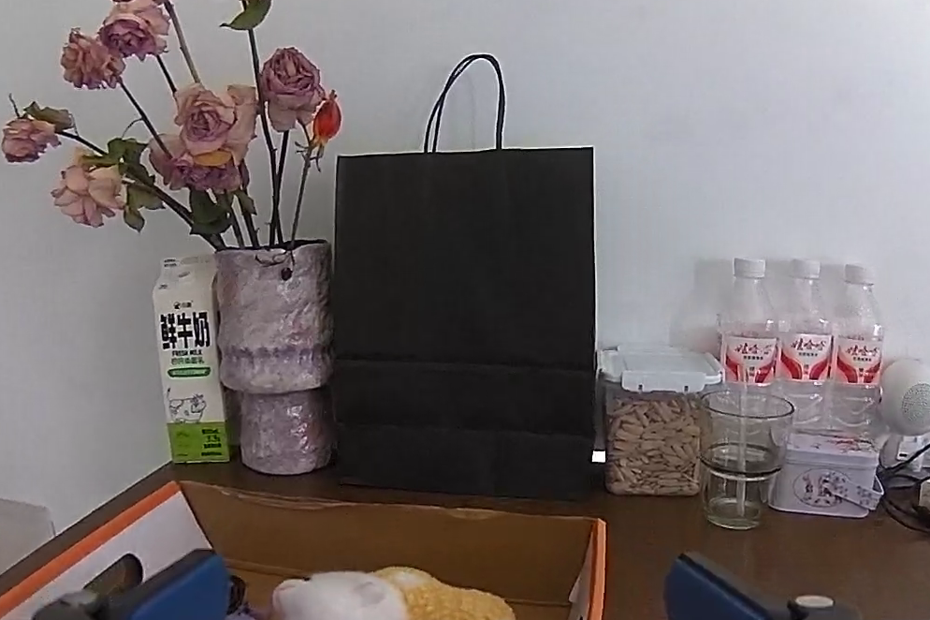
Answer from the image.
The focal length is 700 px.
Prompt: Which would leave more of the scene visible when the robot holds it up to its camera, the black paper bag at (460, 255) or the milk carton at (185, 288)?
Response: The milk carton

Prompt: If you resized a life-size image of the black paper bag at (460, 255) to match the actual dimensions of the milk carton at (185, 288), would you be shrinking it?
Response: Yes

Prompt: Does a leftward nudge carry the milk carton at (185, 288) away from the centre or toward the centre of the image?
Response: Away from the centre

Prompt: Were the box at (830, 475) exchanged with an item placed at the very middle of the picture, in which direction, left or right, would the box at (830, 475) be carried?
Response: Left

